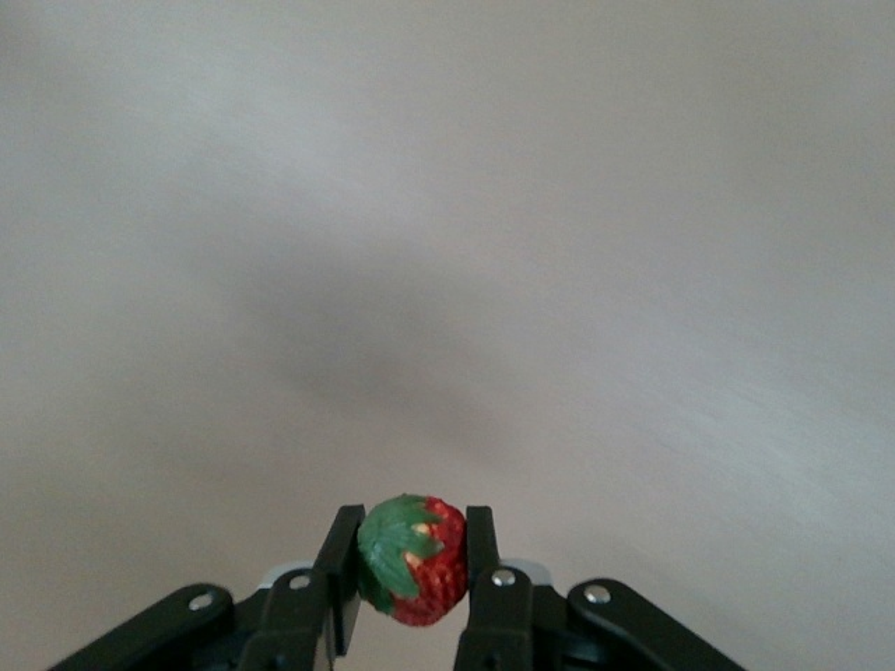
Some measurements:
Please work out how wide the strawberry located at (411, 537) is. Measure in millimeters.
25 millimeters
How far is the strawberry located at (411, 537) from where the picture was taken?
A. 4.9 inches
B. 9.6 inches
A. 4.9 inches
